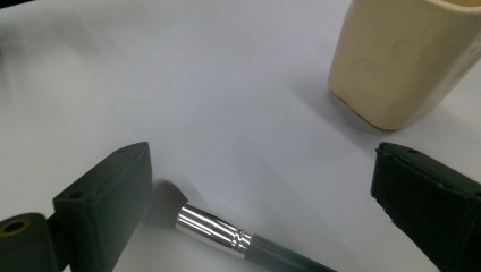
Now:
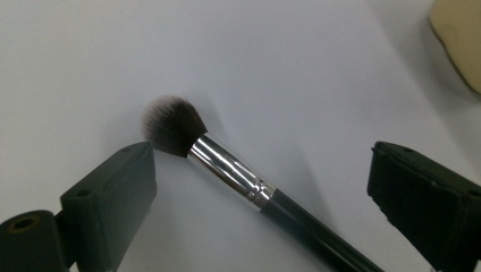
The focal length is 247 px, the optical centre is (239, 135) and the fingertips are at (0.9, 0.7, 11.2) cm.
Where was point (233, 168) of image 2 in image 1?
[215, 224]
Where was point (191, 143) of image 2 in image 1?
[176, 212]
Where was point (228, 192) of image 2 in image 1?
[214, 248]
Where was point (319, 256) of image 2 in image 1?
out of view
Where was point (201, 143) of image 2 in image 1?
[185, 210]
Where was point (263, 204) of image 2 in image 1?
[246, 250]
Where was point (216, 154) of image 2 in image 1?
[199, 216]
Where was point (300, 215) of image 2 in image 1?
[280, 252]
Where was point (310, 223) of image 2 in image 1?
[289, 256]
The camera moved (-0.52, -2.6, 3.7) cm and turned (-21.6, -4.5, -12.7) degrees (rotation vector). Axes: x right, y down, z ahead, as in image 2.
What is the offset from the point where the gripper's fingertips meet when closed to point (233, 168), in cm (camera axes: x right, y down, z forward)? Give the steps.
Same point in image 1: (215, 224)
Lens distortion: small
With the camera's turn undone = (215, 224) rotated by (21.6, 4.5, 12.7) degrees = (228, 123)
Disparity in y = 123 - 168 = -45 px
Pixels from centre = 123 - 135 = -12 px
Depth = (focal length * move down - pixels from centre * move ahead) / disparity = (247 * (-2.6) - (-12) * 3.7) / (-45) = (-642.2 - (-44.4)) / (-45) = -597.8 / (-45) = 13.3 cm
Right of the camera = (x - centre x) * depth / focal length = (233 - 239) * 13.3 / 247 = -0.3 cm
Down from the camera = (y - centre y) * depth / focal length = (168 - 135) * 13.3 / 247 = 1.8 cm
From the fingertips = (right, down, depth) - fingertips = (-0.3, 1.8, 13.3) - (0.9, 0.7, 11.2) = (-1.2, 1.1, 2.1) cm
If I closed now, would that point be between the fingertips? no
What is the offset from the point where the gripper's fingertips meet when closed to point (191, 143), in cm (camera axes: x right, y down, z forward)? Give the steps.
Same point in image 1: (176, 212)
Lens distortion: small
With the camera's turn undone = (176, 212) rotated by (21.6, 4.5, 12.7) degrees = (194, 104)
Disparity in y = 104 - 143 = -39 px
Pixels from centre = 104 - 135 = -31 px
Depth = (focal length * move down - pixels from centre * move ahead) / disparity = (247 * (-2.6) - (-31) * 3.7) / (-39) = (-642.2 - (-114.7)) / (-39) = -527.5 / (-39) = 13.5 cm
Right of the camera = (x - centre x) * depth / focal length = (191 - 239) * 13.5 / 247 = -2.6 cm
Down from the camera = (y - centre y) * depth / focal length = (143 - 135) * 13.5 / 247 = 0.4 cm
From the fingertips = (right, down, depth) - fingertips = (-2.6, 0.4, 13.5) - (0.9, 0.7, 11.2) = (-3.5, -0.3, 2.3) cm
If I closed now, would that point be between the fingertips? no
